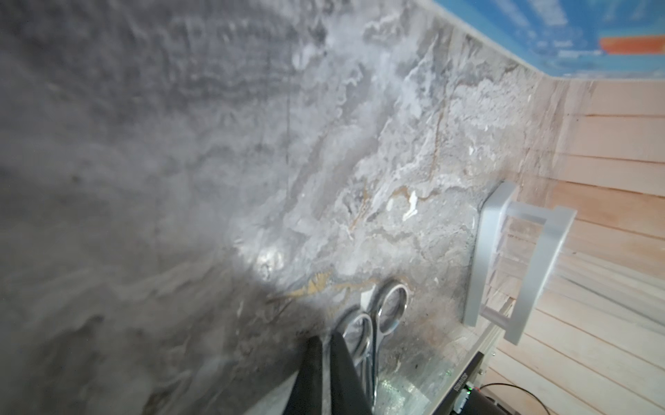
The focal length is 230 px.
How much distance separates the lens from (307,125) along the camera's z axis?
0.063 metres

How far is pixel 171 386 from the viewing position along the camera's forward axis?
0.200 ft

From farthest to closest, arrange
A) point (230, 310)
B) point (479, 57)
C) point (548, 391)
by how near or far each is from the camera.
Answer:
point (548, 391) > point (479, 57) > point (230, 310)

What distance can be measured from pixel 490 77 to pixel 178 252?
162mm

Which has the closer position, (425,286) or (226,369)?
(226,369)

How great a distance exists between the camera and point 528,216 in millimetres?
178

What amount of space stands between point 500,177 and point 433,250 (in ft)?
0.335

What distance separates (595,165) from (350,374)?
0.651 metres

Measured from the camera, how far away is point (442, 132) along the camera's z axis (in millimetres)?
111

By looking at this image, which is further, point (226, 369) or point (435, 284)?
point (435, 284)

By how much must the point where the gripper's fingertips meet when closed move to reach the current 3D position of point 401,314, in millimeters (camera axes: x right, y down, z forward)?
(47, 6, 46)

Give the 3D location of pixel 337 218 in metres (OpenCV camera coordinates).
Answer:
(0.004, 0.002, 0.082)

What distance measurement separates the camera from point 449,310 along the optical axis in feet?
0.708

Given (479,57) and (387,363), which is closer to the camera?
(479,57)

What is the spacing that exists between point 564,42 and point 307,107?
8.6 centimetres

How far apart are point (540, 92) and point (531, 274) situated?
14.0cm

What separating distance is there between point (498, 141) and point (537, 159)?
0.517 feet

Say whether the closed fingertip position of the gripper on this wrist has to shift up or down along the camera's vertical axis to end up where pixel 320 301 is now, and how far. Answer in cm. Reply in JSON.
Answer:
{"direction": "up", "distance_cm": 1.9}

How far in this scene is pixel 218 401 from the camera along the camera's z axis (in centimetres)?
7.3

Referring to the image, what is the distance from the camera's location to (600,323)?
0.474 metres

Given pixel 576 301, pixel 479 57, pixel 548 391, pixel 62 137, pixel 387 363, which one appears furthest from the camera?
pixel 548 391

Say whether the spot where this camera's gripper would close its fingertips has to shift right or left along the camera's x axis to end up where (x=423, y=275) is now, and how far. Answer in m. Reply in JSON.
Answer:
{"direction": "right", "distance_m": 0.063}

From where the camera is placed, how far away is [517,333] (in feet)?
0.725

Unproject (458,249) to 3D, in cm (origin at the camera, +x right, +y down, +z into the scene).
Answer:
(10.3, 2.6, 18.0)

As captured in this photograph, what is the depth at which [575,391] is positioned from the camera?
1.692ft

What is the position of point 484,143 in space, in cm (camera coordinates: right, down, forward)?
(10.1, -4.2, 14.8)

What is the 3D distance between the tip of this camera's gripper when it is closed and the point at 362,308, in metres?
0.027
